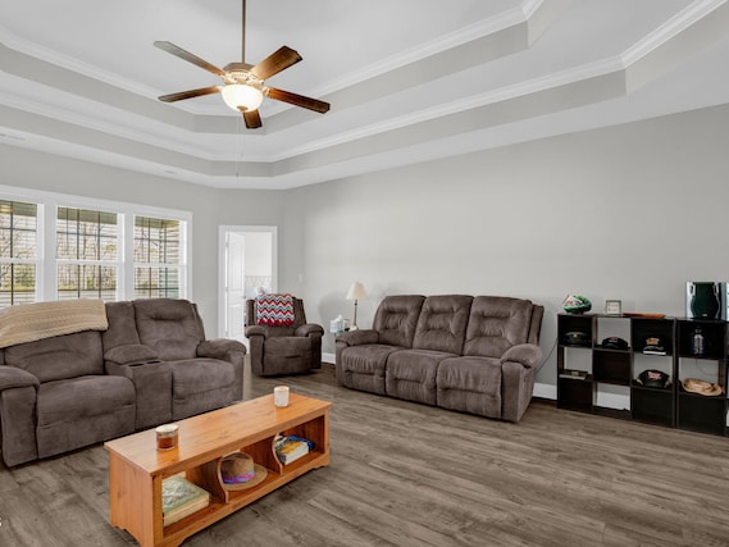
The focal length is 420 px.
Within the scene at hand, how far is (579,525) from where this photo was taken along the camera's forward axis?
2120 millimetres

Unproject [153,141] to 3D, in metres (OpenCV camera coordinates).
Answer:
(-2.62, -1.64, 5.21)

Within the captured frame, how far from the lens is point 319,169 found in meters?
5.60

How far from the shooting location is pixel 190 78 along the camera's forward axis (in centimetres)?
423

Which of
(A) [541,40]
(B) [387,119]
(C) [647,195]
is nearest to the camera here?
(A) [541,40]

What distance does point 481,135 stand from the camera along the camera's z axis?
14.1 ft

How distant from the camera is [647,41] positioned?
3046mm

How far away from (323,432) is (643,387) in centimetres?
284

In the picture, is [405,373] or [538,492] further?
[405,373]

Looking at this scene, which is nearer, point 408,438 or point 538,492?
point 538,492

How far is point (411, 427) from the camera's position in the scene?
11.6ft

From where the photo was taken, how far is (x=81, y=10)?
10.3ft

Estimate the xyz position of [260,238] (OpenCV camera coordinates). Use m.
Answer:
(-2.20, -0.73, 8.89)

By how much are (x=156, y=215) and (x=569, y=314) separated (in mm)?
5358

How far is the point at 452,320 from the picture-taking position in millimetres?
4626

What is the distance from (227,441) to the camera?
2.21 m

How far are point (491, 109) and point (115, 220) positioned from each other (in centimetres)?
486

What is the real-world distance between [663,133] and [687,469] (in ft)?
9.39

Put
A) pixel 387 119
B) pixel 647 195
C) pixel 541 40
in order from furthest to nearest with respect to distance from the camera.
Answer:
1. pixel 387 119
2. pixel 647 195
3. pixel 541 40

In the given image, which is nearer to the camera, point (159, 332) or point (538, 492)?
point (538, 492)

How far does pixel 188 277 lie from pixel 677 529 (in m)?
6.00

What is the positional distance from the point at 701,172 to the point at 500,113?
1817 millimetres

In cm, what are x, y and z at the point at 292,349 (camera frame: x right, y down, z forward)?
(-90, 95, 528)
